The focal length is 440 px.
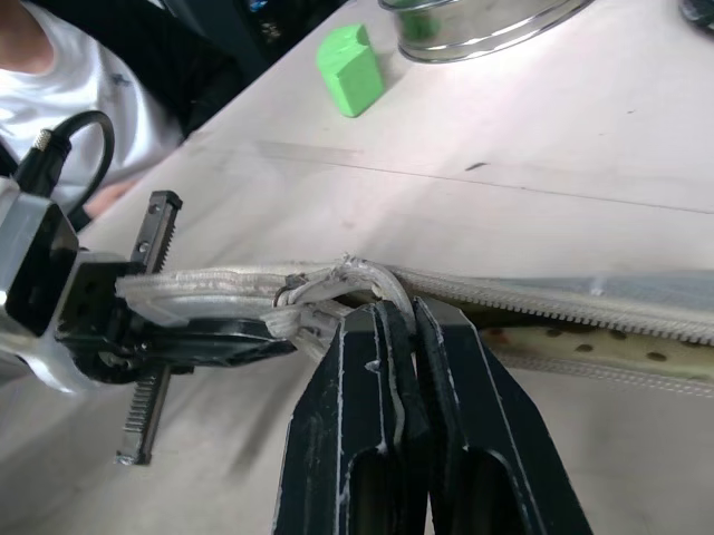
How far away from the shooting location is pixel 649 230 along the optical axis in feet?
0.666

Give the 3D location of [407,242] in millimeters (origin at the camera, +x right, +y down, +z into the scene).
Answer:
(35, -15, 276)

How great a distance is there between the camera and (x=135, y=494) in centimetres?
24.1

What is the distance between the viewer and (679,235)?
0.194m

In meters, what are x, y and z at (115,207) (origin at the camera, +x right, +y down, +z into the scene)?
(-0.344, -0.086, 0.638)

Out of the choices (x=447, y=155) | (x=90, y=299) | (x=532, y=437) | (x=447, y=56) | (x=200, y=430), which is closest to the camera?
(x=532, y=437)

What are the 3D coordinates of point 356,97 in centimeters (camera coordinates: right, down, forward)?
(0.5, -15.6, 40.3)

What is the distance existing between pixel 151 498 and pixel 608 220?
0.279m

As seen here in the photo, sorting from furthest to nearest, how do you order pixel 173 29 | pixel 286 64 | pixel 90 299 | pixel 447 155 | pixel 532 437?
pixel 173 29, pixel 286 64, pixel 447 155, pixel 90 299, pixel 532 437

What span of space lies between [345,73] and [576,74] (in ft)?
0.611

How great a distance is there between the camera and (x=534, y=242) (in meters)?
0.230

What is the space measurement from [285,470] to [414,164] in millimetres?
292

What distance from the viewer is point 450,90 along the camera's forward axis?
1.217 ft

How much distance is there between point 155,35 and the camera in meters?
0.829

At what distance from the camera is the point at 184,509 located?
221mm

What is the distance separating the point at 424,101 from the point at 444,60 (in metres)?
0.063

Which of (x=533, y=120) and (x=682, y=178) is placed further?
(x=533, y=120)

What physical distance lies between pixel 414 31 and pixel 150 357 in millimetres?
388

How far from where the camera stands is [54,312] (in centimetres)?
17.9

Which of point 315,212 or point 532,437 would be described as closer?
point 532,437

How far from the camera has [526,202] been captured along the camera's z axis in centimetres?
25.2

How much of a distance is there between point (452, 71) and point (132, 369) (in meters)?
0.348

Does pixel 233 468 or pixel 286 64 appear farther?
pixel 286 64
